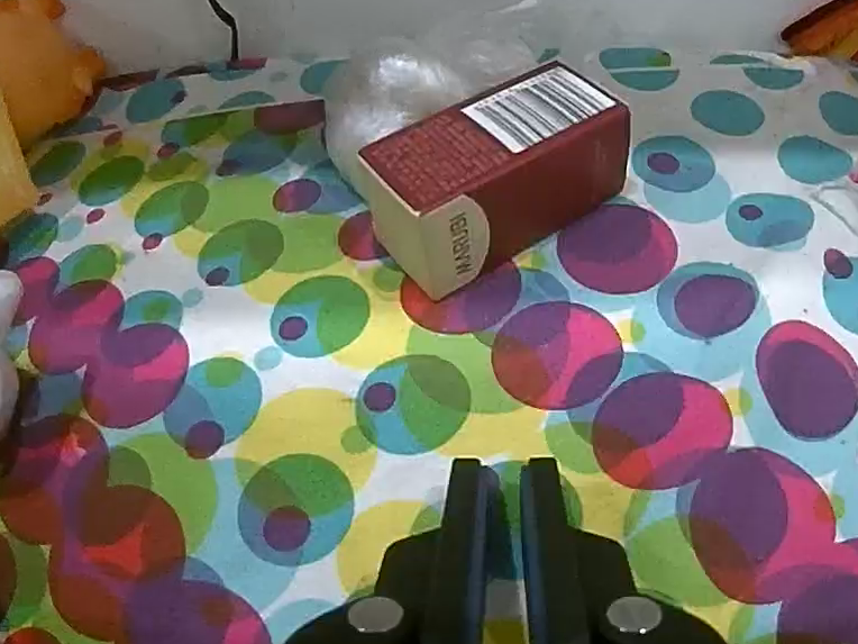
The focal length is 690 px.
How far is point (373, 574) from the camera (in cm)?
12.1
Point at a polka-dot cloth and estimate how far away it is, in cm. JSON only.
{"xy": [839, 413], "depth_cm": 13.7}
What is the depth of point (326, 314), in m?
0.161
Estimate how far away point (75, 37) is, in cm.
22.5
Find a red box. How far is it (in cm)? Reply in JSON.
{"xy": [502, 170], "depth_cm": 14.9}
